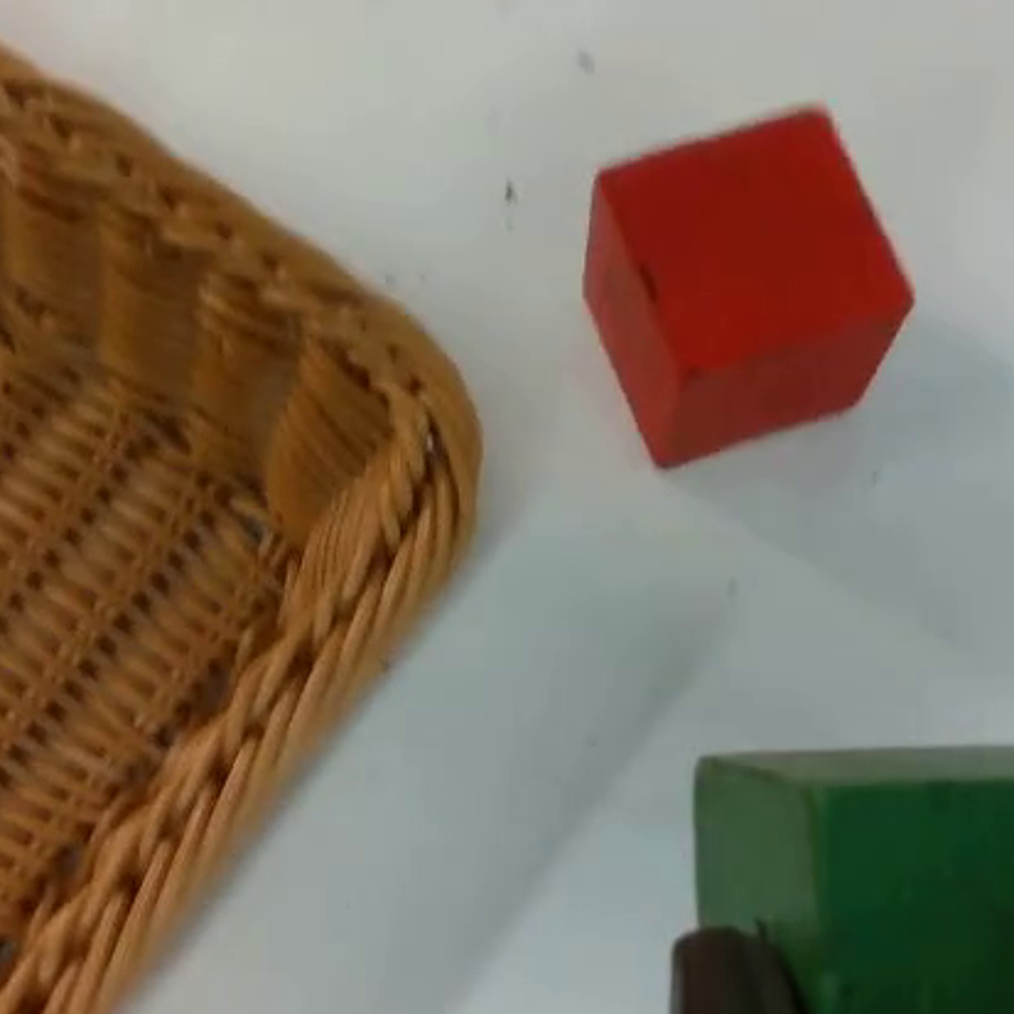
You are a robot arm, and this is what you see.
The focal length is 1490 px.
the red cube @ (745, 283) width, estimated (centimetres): 6
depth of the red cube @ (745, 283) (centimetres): 29
